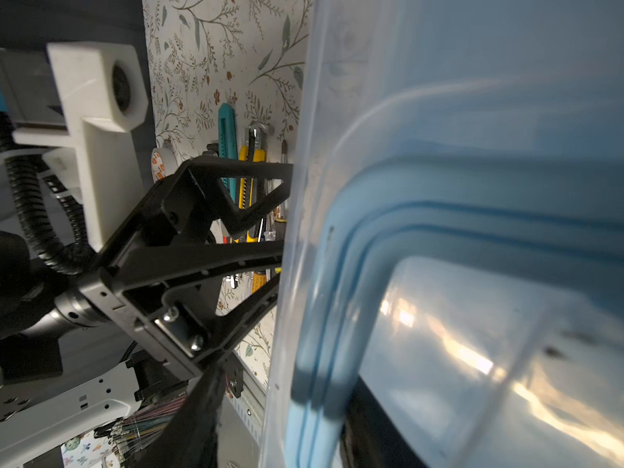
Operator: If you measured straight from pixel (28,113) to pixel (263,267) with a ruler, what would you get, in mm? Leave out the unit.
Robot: 116
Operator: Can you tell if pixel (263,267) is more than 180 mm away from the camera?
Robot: No.
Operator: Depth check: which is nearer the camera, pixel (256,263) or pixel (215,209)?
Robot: pixel (256,263)
